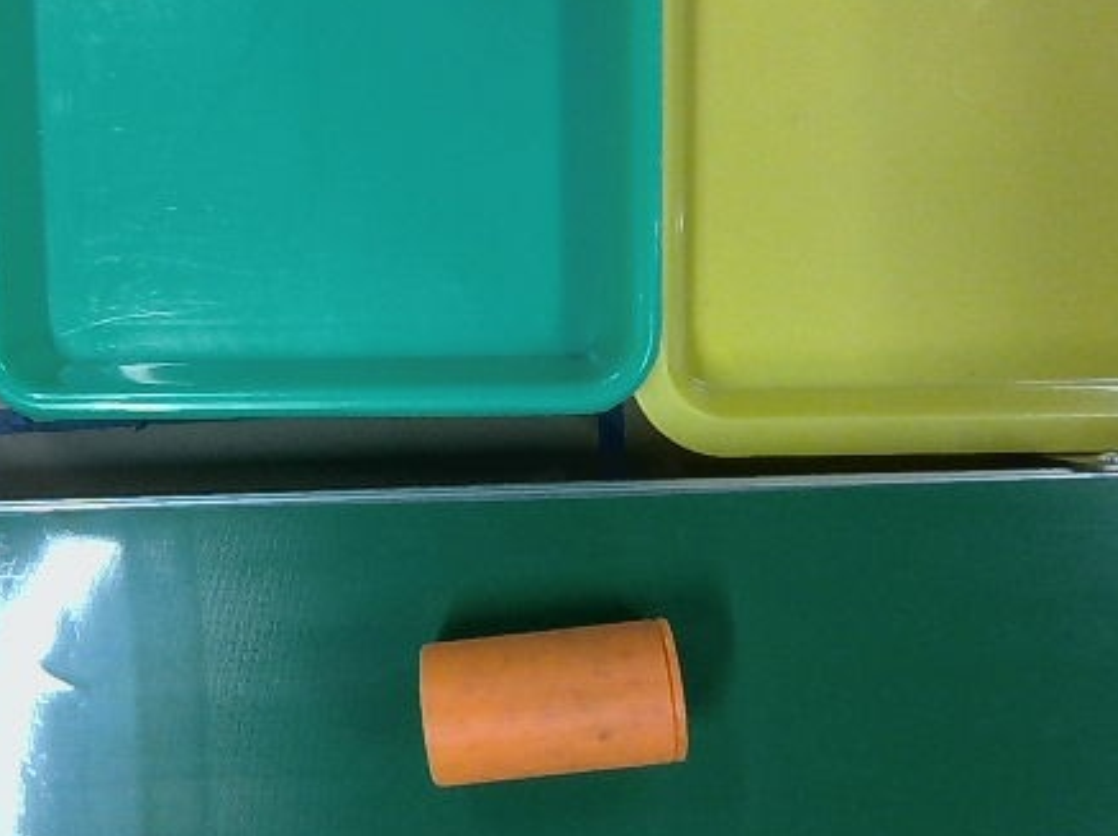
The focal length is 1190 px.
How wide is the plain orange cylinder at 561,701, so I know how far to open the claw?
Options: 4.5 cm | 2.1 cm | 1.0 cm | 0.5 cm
4.5 cm
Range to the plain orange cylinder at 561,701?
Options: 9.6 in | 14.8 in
14.8 in
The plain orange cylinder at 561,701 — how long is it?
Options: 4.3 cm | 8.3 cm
8.3 cm
